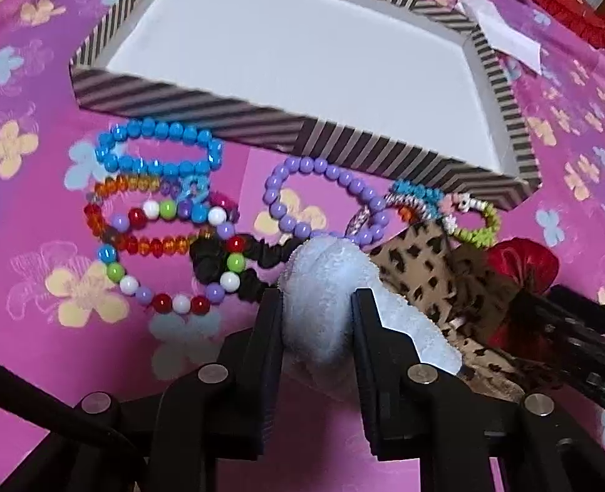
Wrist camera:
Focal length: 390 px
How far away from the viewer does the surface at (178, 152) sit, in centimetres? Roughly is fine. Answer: 22 cm
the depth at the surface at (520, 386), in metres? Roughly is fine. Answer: 0.18 m
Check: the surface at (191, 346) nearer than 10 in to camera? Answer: Yes
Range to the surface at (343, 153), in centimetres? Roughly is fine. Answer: 23 cm
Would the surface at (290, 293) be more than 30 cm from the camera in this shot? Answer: No
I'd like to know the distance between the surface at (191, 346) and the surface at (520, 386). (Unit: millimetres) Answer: 177 mm
